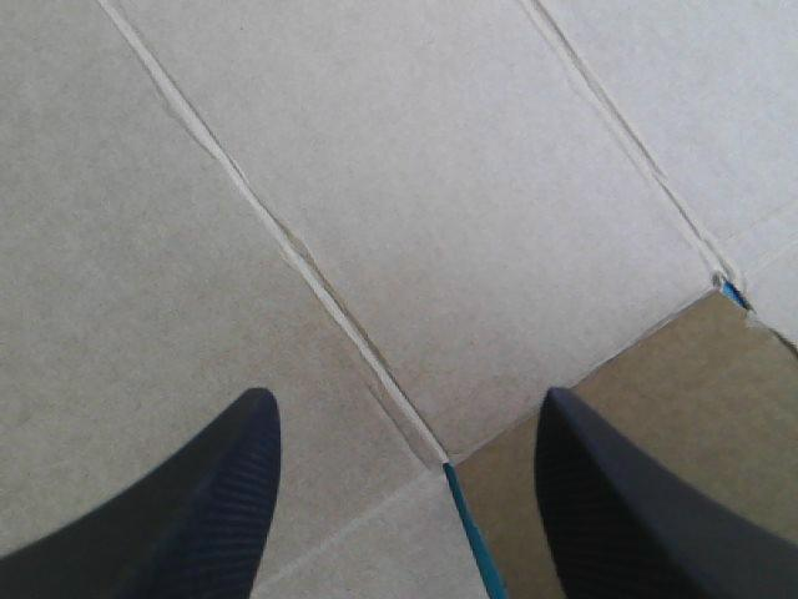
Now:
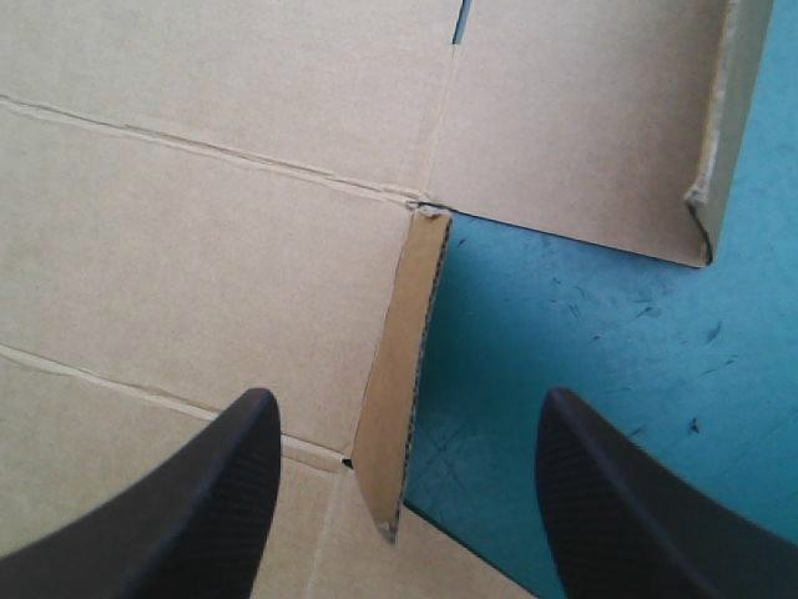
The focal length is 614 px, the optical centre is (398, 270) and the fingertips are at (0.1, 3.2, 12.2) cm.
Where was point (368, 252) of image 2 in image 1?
[633, 290]
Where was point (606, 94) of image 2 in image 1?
out of view
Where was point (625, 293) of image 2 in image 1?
out of view
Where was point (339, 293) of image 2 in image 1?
[568, 305]
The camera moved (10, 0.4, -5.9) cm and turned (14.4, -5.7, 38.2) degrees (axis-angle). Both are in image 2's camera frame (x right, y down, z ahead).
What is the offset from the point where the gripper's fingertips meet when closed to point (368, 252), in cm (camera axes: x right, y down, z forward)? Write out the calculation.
In image 1: (633, 290)
Lens distortion: small
With the camera's turn undone = (633, 290) rotated by (-14.4, 5.7, -38.2) degrees = (714, 260)
Disparity in x = 714 - 368 = 346 px
Pixels from centre = 714 - 398 = 316 px
Depth = (focal length * move right - pixels from centre * move ahead) / disparity = (614 * 10 - 316 * (-5.9)) / 346 = (6140 - (-1864.4)) / 346 = 8004.4 / 346 = 23.1 cm
Right of the camera = (x - centre x) * depth / focal length = (368 - 398) * 23.1 / 614 = -1.1 cm
Down from the camera = (y - centre y) * depth / focal length = (252 - 270) * 23.1 / 614 = -0.7 cm
Offset = (right, down, depth) - fingertips = (-1.1, -0.7, 23.1) - (0.1, 3.2, 12.2) = (-1.2, -3.9, 10.9) cm
Would closing now pinch that exact spot? no
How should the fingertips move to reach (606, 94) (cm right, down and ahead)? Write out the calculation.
In image 1: out of view, so can't triangulate
Depth by eye ≈ 22.2 cm
Right of the camera = (x - centre x) * depth / focal length = (606 - 398) * 22.2 / 614 = 7.5 cm
Down from the camera = (y - centre y) * depth / focal length = (94 - 270) * 22.2 / 614 = -6.4 cm
Offset = (right, down, depth) - fingertips = (7.5, -6.4, 22.2) - (0.1, 3.2, 12.2) = (7.4, -9.6, 10.0) cm
Would closing now pinch that exact spot? no
